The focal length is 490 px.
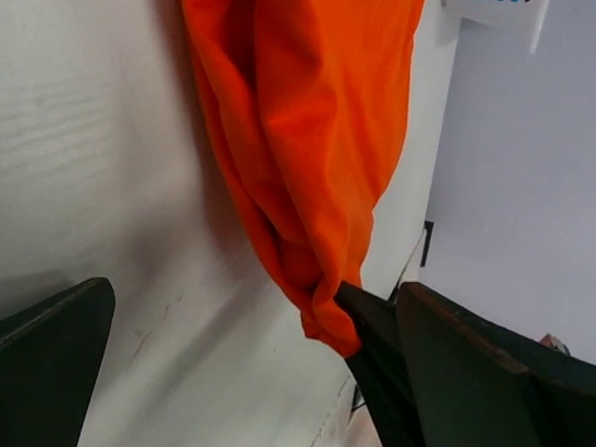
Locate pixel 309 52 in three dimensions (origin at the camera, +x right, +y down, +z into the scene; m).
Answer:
(0.003, -0.052, 0.150)

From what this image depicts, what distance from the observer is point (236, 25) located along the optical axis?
155 millimetres

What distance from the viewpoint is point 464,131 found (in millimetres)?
834

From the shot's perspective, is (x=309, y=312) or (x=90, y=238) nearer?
(x=90, y=238)

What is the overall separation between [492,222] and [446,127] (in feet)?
0.613

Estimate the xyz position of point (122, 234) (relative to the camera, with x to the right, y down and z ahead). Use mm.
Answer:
(-58, 4, 159)

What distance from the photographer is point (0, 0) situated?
0.104 metres

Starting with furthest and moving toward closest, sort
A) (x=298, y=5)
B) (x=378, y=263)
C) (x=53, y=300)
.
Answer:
(x=378, y=263)
(x=298, y=5)
(x=53, y=300)

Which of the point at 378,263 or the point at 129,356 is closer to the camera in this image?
the point at 129,356

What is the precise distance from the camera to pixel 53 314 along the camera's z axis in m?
0.109

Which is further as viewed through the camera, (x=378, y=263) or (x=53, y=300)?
(x=378, y=263)

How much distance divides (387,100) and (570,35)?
569 millimetres

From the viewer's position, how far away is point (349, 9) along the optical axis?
220 millimetres

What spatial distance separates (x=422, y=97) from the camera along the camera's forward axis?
591mm

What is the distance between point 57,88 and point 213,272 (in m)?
0.115

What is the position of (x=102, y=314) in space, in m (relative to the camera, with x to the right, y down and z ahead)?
(-0.057, 0.027, 0.140)

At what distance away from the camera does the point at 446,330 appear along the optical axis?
4.30 inches

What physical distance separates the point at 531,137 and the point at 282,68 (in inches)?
29.54

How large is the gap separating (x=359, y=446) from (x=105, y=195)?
28.94 inches

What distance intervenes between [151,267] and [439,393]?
10.9 cm

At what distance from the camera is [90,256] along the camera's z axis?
0.146 m

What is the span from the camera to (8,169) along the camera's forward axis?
0.115m

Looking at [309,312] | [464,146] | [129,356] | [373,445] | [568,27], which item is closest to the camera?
[129,356]
